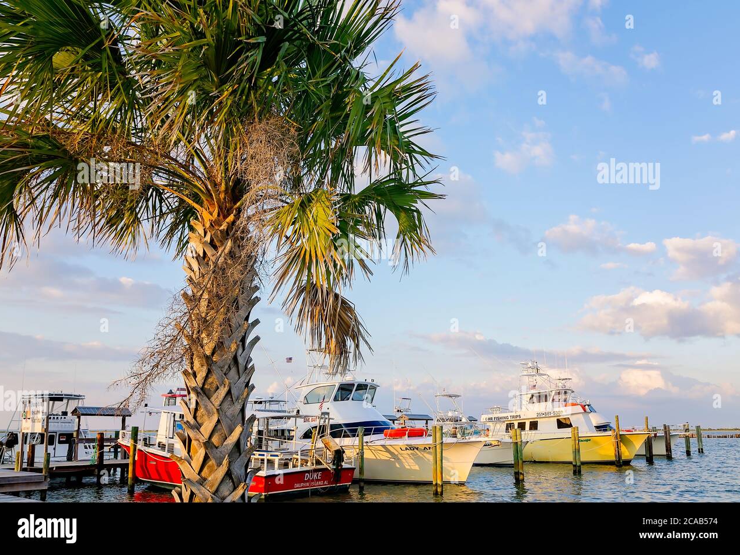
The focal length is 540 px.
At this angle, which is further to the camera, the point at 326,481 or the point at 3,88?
the point at 326,481

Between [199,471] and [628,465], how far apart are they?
35211 mm

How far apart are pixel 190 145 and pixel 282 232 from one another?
136cm

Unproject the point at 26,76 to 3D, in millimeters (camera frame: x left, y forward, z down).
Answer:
(3128, 4939, -1829)

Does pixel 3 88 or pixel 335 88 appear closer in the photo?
pixel 3 88

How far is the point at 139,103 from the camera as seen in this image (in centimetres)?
577

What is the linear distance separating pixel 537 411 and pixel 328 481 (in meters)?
21.0

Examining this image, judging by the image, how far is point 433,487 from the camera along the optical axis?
22637mm

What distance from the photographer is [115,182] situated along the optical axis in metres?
5.82

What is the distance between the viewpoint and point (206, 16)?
503 centimetres

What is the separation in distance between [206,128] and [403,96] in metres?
2.24

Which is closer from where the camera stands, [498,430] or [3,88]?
[3,88]

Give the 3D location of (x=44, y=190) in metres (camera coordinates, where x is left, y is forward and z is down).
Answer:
(3.44, 5.72, -0.92)

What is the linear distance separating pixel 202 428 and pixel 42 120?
11.2ft

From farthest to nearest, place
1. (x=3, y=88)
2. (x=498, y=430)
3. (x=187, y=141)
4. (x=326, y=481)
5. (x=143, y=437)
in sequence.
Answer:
(x=498, y=430) > (x=143, y=437) > (x=326, y=481) > (x=187, y=141) > (x=3, y=88)

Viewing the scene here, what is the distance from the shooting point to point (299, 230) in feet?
18.3

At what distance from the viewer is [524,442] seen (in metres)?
31.8

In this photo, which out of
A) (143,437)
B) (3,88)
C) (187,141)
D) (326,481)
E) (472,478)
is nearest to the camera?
(3,88)

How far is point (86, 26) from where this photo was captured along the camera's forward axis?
503 cm

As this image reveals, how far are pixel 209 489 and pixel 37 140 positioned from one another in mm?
3786

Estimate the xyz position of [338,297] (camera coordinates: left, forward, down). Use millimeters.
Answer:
(374, 6495, 244)

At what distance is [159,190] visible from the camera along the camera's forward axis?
744 centimetres

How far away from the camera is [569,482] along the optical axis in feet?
86.5
